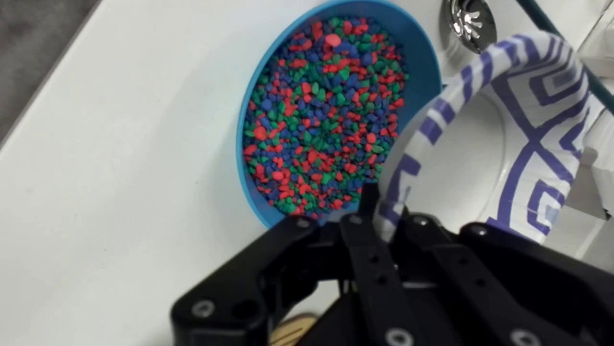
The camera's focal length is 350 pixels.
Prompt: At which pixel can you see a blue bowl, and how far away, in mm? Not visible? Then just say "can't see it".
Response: (x=421, y=72), 275 millimetres

